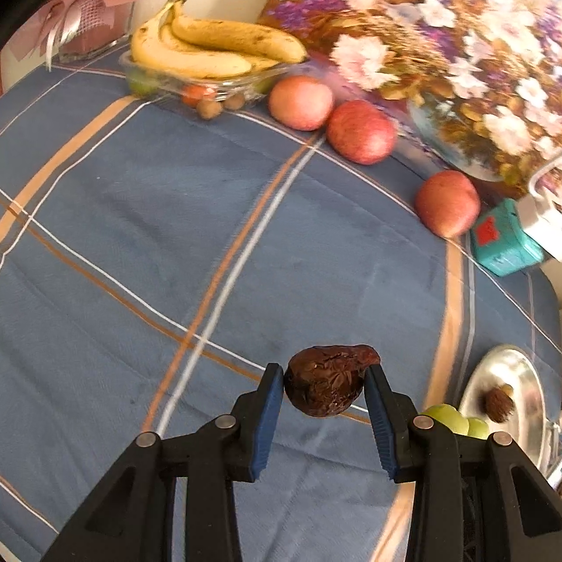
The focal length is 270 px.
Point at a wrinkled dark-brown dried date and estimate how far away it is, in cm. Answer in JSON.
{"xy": [325, 381], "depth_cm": 10.7}
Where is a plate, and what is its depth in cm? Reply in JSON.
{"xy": [530, 386], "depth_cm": 26.5}
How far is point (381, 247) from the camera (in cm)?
24.1
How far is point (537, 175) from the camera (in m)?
0.187
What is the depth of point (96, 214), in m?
0.147
